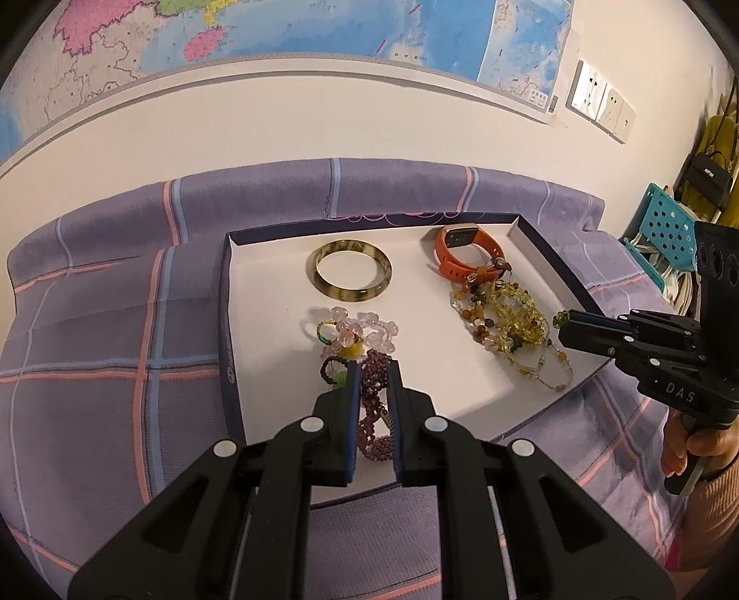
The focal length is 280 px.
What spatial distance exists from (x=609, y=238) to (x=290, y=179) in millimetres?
545

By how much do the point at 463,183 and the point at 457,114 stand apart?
0.086 m

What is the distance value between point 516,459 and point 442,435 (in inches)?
0.91

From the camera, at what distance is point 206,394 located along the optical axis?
0.140m

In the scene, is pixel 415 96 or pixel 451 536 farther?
pixel 415 96

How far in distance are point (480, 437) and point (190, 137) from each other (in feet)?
1.106

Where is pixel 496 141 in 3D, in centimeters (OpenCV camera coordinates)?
(16.2, -20.4, 30.2)

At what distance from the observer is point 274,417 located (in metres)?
0.140

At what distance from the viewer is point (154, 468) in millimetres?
101

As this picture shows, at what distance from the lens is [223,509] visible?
46mm

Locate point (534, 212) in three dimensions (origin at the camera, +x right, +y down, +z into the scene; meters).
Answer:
(0.262, -0.138, 0.386)

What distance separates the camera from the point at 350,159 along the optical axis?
0.885 ft

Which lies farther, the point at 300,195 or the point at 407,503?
the point at 300,195

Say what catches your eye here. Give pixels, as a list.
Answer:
- dark purple beaded bracelet (372, 406)

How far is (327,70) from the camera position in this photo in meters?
0.195

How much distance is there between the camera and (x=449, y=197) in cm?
32.1

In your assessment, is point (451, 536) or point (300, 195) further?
point (300, 195)

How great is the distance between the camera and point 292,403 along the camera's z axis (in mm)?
148
